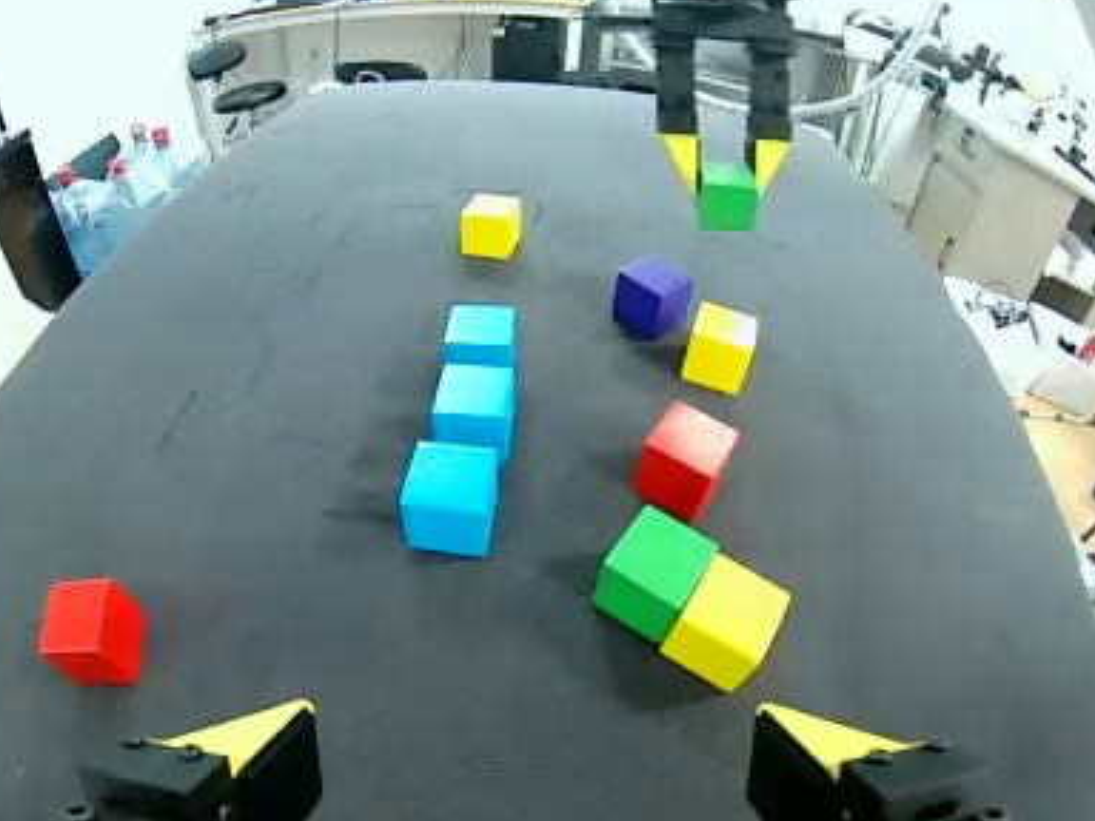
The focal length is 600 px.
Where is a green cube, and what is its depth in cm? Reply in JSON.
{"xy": [654, 568], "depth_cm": 19.4}
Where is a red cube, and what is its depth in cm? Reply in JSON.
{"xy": [691, 446], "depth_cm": 22.7}
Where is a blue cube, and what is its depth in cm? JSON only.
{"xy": [451, 483], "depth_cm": 21.1}
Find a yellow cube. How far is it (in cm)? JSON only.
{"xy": [728, 622], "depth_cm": 18.3}
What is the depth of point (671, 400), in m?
0.285
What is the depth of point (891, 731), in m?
0.186
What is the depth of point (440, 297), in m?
0.329
